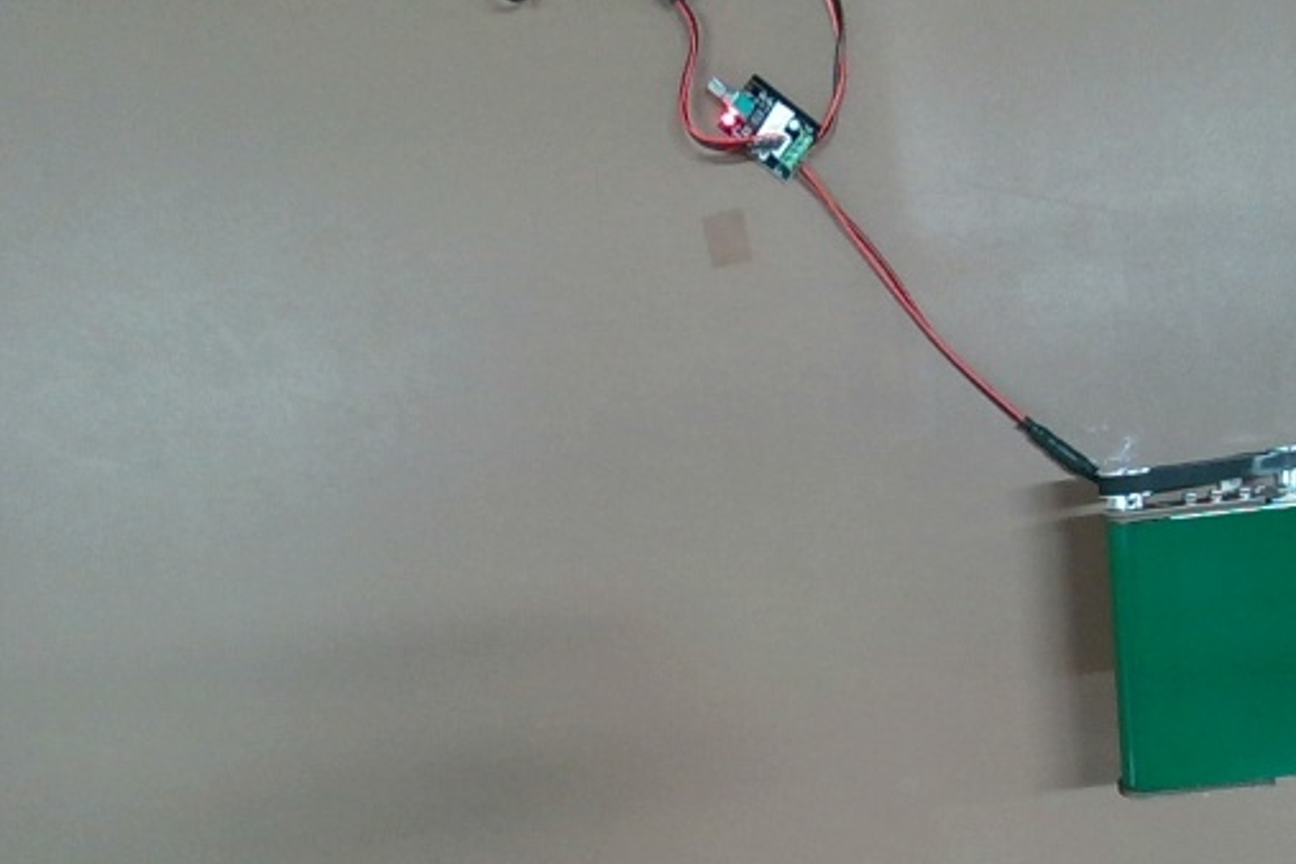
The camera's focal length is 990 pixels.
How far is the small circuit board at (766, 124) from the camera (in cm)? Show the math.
Actual span ≈ 6.6 cm
Opposite edges: (711, 81), (805, 155)
Span in the image = √((805 - 711)² + (155 - 81)²) = 120 px
Distance from the camera = focal length × actual span / span in the image = 990 × 6.6 / 120 = 54.5 cm
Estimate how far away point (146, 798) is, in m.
0.616
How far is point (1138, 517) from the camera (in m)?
0.513
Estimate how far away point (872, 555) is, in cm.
58.7
